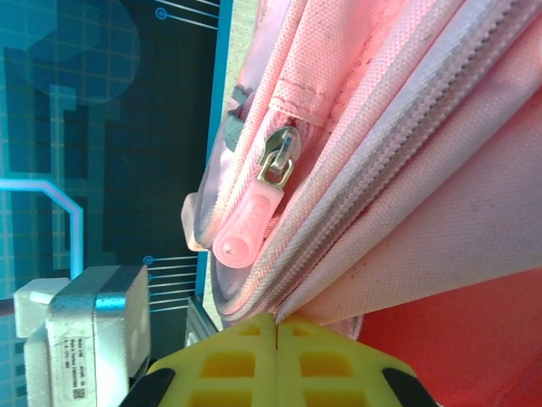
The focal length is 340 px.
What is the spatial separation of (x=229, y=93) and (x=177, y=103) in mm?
120

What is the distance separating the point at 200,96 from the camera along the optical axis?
2.000 feet

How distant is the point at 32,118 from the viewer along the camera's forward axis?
49.8cm

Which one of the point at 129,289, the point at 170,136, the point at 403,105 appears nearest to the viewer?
the point at 403,105

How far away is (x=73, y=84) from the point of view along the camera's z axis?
512 millimetres

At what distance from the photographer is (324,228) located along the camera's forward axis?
76mm

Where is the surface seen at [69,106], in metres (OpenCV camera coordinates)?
(-0.312, -0.150, 0.516)

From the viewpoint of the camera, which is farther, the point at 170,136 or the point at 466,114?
the point at 170,136

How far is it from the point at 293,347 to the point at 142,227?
0.597m

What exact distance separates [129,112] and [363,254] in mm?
570

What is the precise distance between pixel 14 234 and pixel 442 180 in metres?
0.632

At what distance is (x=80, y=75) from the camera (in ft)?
1.685

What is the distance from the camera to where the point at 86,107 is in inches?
20.79

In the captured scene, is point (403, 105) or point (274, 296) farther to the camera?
point (274, 296)

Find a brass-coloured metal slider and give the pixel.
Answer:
(279, 160)

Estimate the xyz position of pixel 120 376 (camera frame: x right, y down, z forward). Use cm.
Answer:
(-5.2, 6.0, 11.5)

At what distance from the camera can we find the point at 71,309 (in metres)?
0.108

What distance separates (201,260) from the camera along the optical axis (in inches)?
26.20
